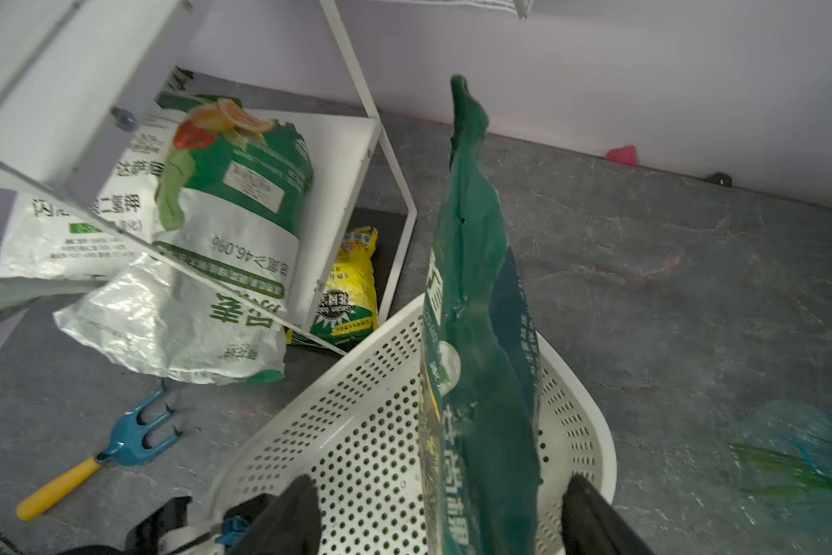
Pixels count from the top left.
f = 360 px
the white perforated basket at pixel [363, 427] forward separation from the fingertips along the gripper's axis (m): 0.250
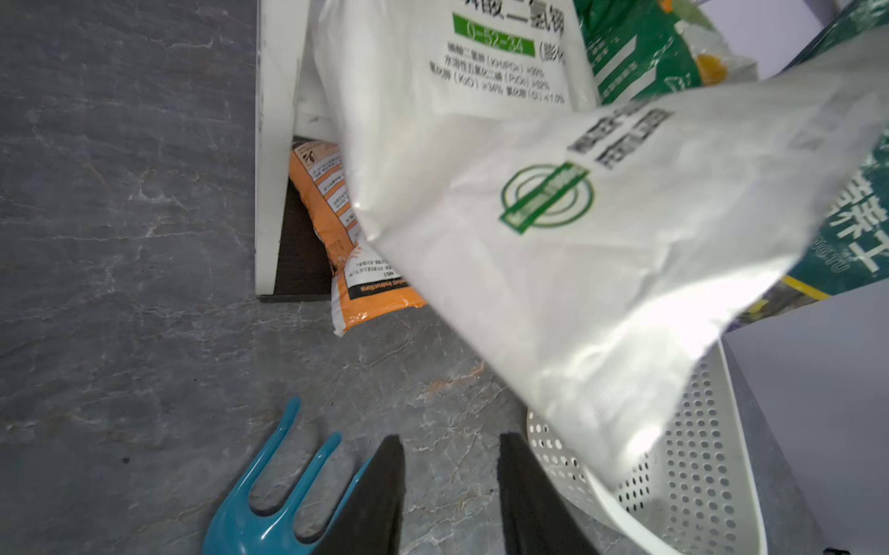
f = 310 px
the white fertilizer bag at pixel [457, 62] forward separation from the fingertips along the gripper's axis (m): 0.090
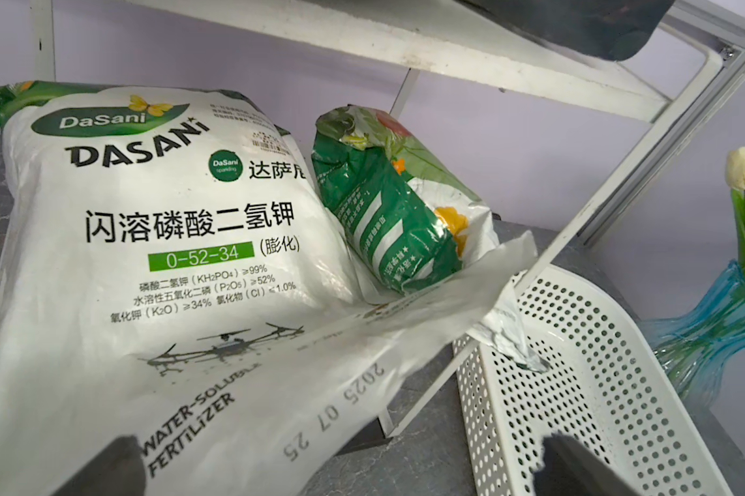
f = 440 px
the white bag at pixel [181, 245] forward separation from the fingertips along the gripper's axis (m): 0.124
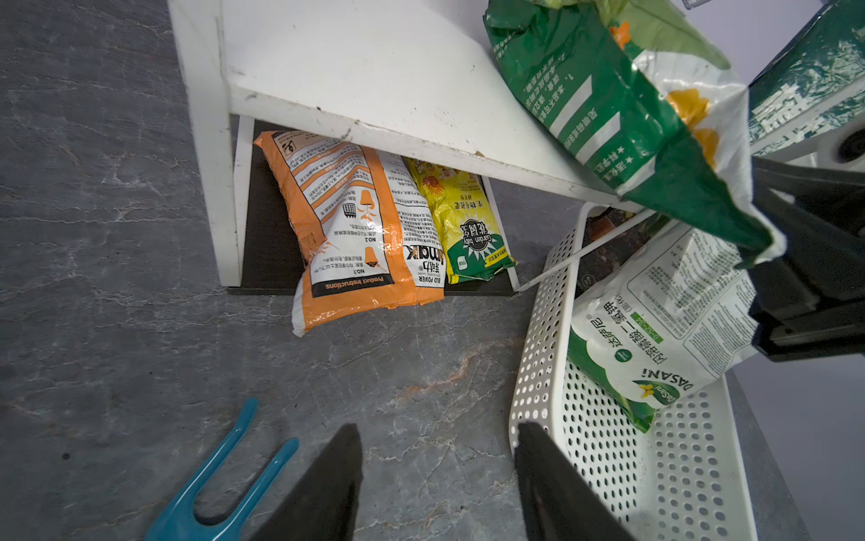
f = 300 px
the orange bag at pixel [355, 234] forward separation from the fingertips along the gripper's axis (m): 0.143
